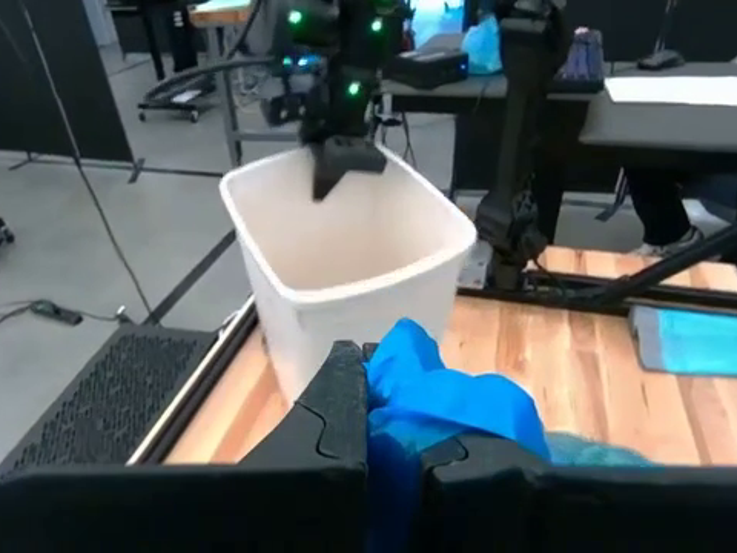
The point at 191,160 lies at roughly 131 in from the camera.
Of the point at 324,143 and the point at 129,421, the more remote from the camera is the point at 129,421.
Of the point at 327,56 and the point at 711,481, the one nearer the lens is the point at 711,481.
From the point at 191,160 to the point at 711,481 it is 142 in.
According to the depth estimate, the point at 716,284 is 31 in from the camera.
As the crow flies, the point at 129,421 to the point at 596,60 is 44 in.
